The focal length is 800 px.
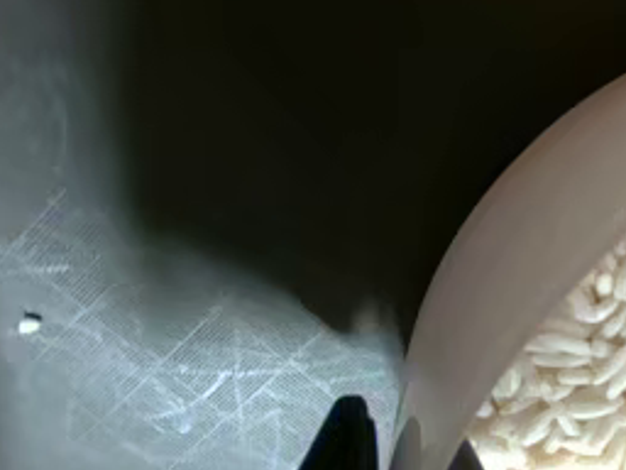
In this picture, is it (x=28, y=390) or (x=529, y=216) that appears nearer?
(x=529, y=216)

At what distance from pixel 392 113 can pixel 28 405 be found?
65 millimetres

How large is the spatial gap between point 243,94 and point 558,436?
0.203ft

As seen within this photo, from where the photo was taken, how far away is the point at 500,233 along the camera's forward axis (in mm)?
90

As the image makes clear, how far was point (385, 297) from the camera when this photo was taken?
10.8cm

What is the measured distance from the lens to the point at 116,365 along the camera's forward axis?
0.112 m

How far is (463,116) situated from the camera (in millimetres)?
97

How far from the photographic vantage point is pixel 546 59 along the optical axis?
0.309 feet

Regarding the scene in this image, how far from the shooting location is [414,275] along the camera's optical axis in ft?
0.348

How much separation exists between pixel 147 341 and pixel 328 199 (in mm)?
32

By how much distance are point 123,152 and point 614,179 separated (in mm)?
58

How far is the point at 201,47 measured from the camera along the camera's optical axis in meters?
0.094

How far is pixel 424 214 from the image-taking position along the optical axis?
10.3cm

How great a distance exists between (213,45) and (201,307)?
3.5cm

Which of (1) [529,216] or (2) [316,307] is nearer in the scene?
(1) [529,216]

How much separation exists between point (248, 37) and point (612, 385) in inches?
2.58

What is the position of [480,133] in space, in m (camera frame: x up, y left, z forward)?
(0.013, -0.021, 0.098)

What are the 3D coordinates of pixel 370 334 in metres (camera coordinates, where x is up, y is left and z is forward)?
(-0.013, -0.008, 0.110)

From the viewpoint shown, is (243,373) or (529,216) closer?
(529,216)

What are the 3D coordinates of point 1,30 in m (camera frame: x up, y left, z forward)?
(0.024, 0.036, 0.094)

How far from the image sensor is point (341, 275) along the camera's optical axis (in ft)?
0.349
